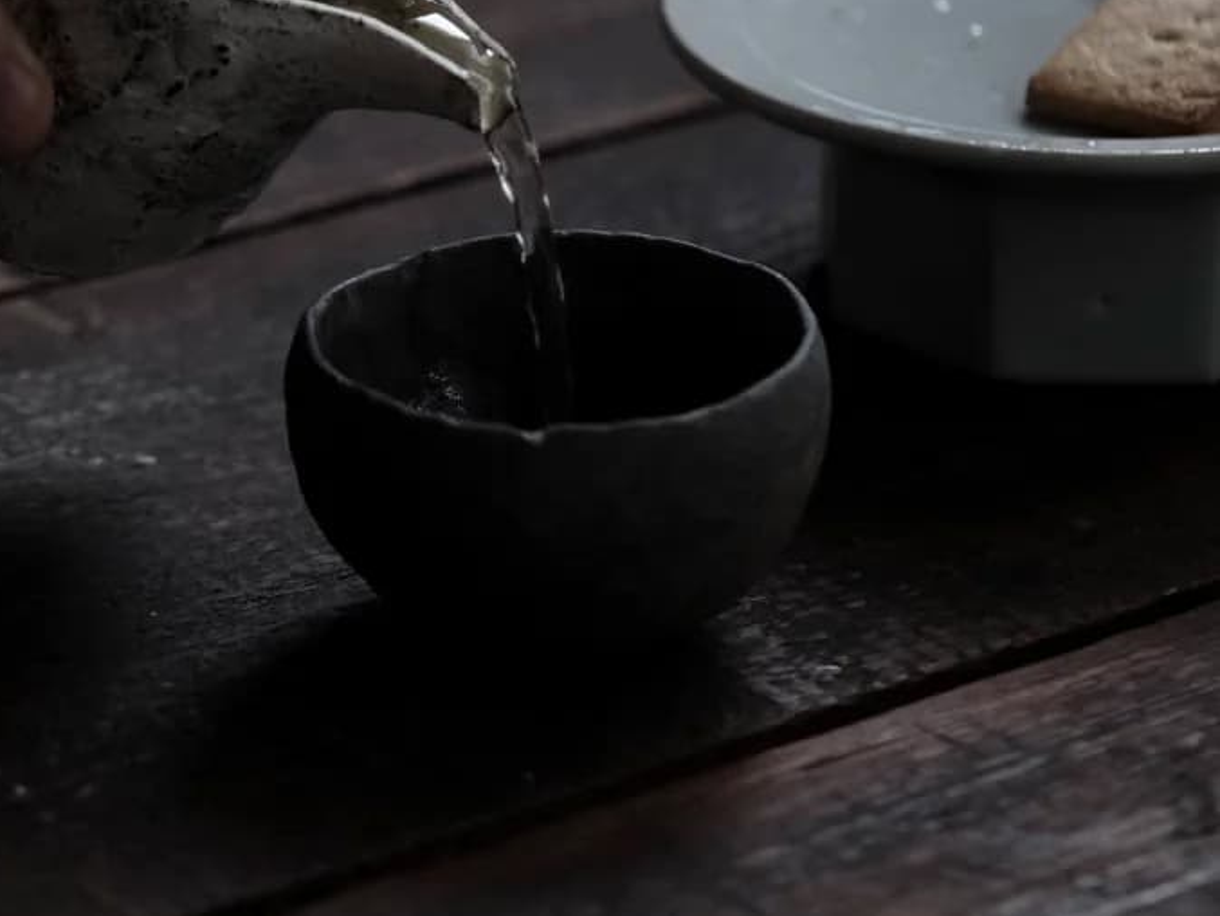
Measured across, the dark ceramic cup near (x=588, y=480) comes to eight centimetres.
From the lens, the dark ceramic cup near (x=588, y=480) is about fifty-nine centimetres away.
